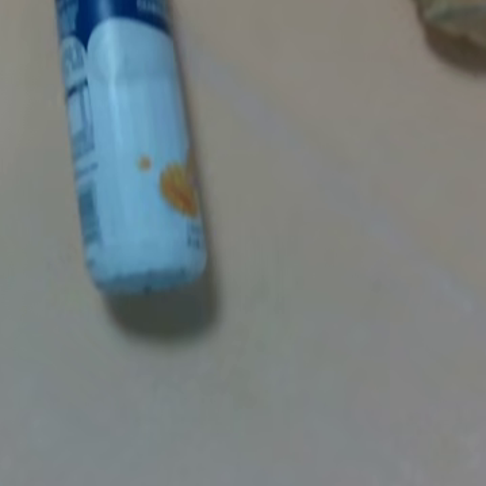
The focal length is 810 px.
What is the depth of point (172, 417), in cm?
33.4
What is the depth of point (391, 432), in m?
0.329
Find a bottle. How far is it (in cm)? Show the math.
Pixel: (140, 213)
Edge pixels: (70, 138), (185, 122)
Size in the image = √((185 − 70)² + (138 − 122)²) = 116 px
Real size ≈ 4.7 cm
Distance = focal length × real size ÷ size in the image = 810 × 4.7 ÷ 116 = 32.8 cm
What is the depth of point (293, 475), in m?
0.328
